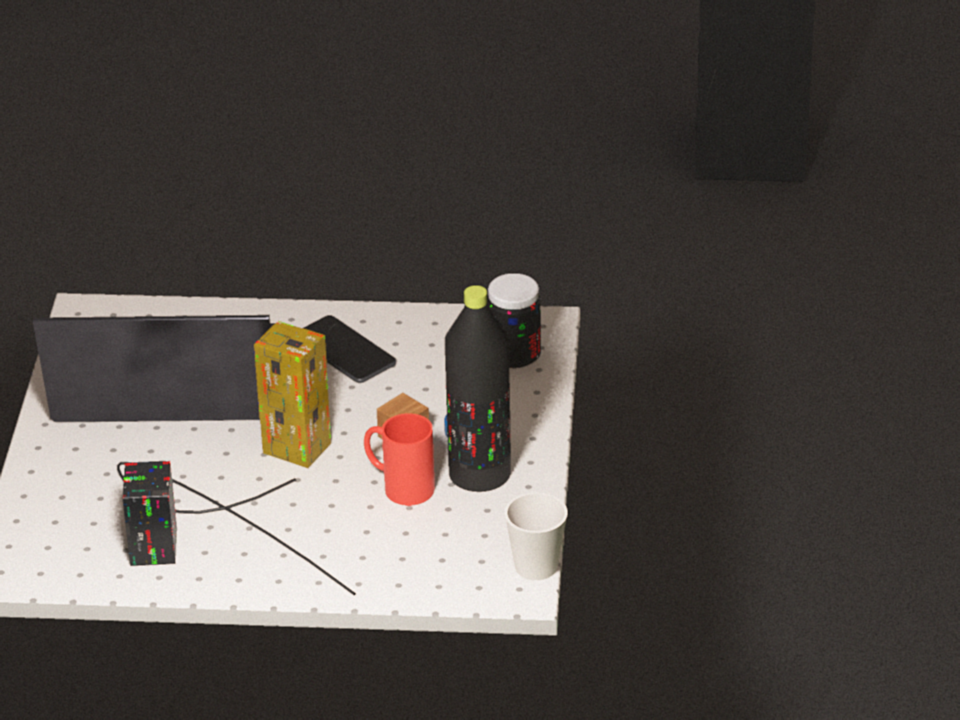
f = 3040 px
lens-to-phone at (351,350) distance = 14.7 feet.
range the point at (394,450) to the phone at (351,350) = 1.2 feet.
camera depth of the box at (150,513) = 13.3 feet.
